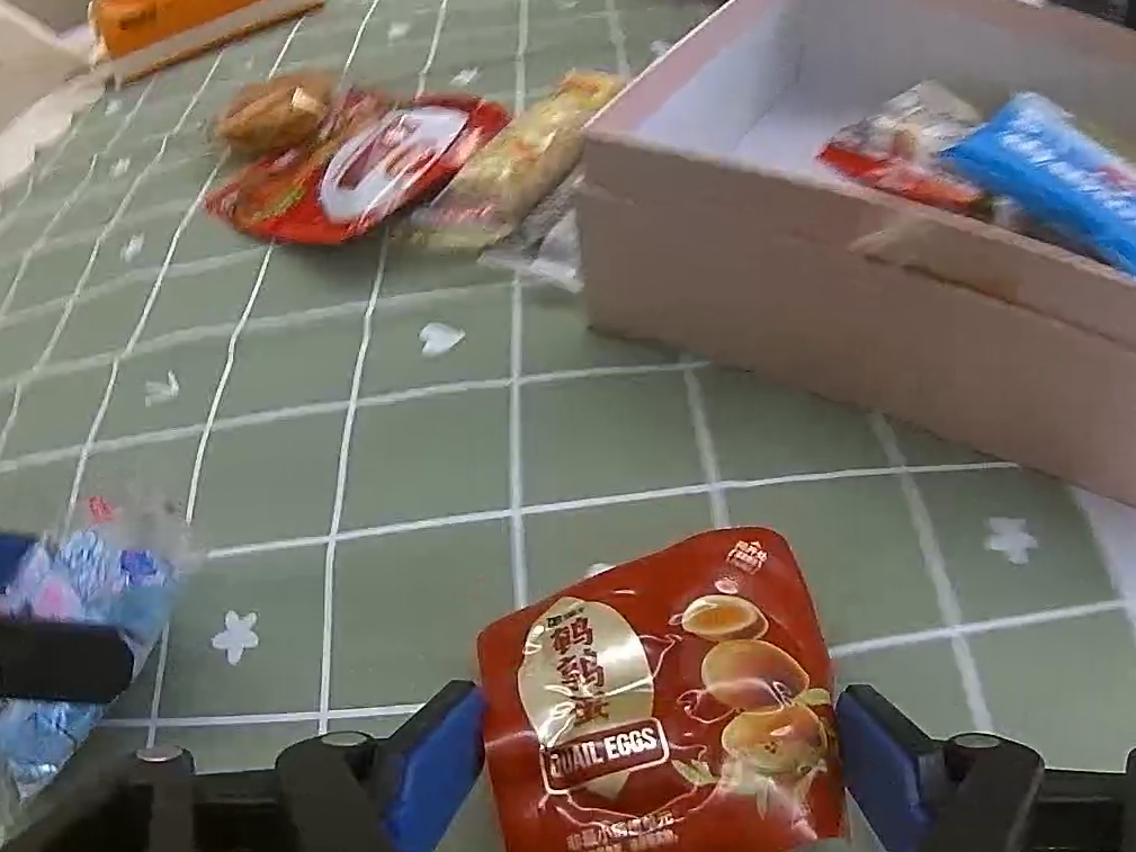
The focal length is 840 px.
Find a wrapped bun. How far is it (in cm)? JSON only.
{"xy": [273, 111], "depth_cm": 33.5}
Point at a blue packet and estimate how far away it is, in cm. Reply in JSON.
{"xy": [1078, 191], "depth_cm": 21.7}
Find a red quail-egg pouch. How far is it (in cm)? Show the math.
Position in the image: (665, 719)
Opposite edges: (485, 763), (833, 673)
Size in the image = √((833 − 485)² + (763 − 673)²) = 359 px
True size ≈ 5.8 cm
Distance from the camera = focal length × true size / size in the image = 840 × 5.8 / 359 = 13.6 cm
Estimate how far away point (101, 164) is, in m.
0.371
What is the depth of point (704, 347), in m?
0.242
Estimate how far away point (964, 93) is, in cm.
32.1
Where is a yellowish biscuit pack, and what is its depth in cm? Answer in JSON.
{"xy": [511, 172], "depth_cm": 28.2}
